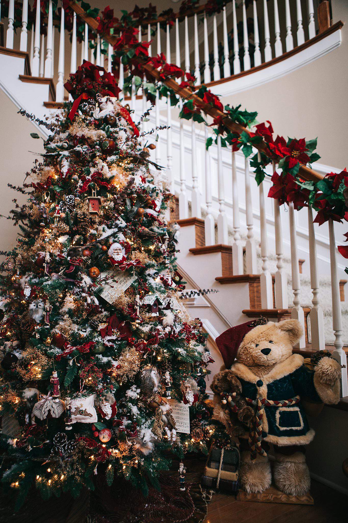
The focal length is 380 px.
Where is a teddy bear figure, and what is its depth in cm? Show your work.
Location: (277, 401)
Edge pixels: (266, 319), (285, 492)
Span in pixels = √((285 − 266)² + (492 − 319)²) = 174 px
True span ≈ 75.8 cm
Depth = focal length × true span / span in pixels = 380 × 75.8 / 174 = 165.5 cm
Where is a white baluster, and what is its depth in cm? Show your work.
Location: (264, 254)
Edge pixels: (259, 153), (267, 307)
Span in pixels = √((267 − 259)² + (307 − 153)²) = 154 px
True span ≈ 81.4 cm
Depth = focal length × true span / span in pixels = 380 × 81.4 / 154 = 200.9 cm
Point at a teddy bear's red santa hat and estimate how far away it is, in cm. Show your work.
Location: (235, 339)
Edge pixels: (221, 355), (261, 316)
Span in pixels = √((261 − 221)² + (355 − 316)²) = 56 px
True span ≈ 26.5 cm
Depth = focal length × true span / span in pixels = 380 × 26.5 / 56 = 179.8 cm
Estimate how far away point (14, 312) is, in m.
1.784
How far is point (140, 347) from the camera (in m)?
1.592
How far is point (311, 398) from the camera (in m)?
1.645
